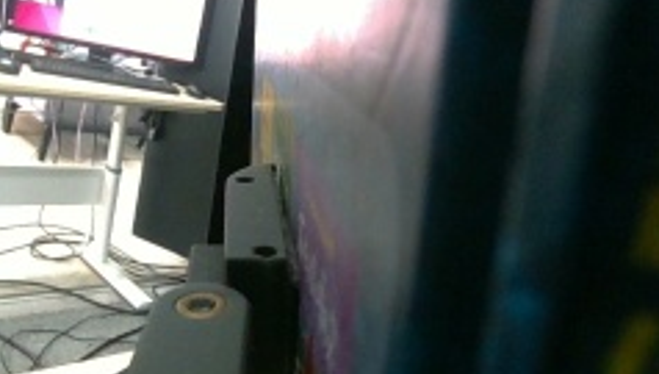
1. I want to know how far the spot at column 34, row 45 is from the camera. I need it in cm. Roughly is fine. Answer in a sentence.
From the lens, the spot at column 34, row 45 is about 181 centimeters away.
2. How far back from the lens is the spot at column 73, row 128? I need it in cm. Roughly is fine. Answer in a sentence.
Measured from the camera, the spot at column 73, row 128 is 244 centimeters away.
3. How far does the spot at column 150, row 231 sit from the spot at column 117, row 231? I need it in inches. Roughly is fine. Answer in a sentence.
The distance from the spot at column 117, row 231 to the spot at column 150, row 231 is 10 inches.
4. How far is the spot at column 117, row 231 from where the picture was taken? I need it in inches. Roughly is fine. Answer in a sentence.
The spot at column 117, row 231 sits 95 inches from the camera.
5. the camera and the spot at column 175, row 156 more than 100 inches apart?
no
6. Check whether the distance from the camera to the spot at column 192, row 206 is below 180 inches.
yes
